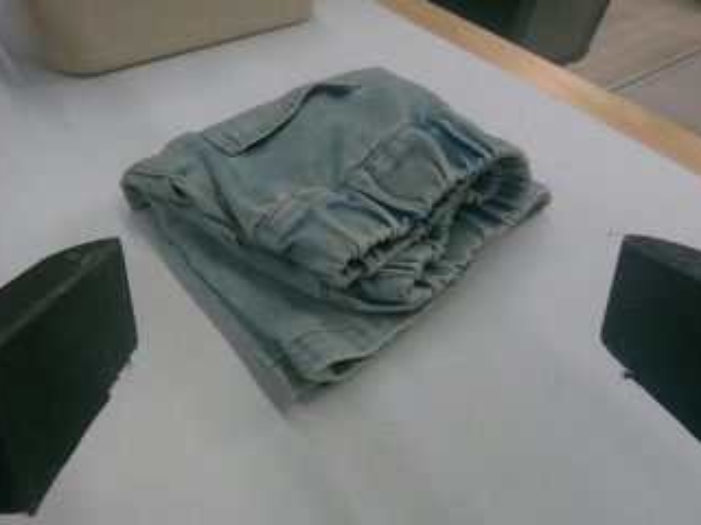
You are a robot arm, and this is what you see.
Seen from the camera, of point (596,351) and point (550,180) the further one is point (550,180).
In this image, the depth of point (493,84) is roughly forty-two centimetres.
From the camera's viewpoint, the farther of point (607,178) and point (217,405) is point (607,178).
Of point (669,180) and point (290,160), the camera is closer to point (290,160).
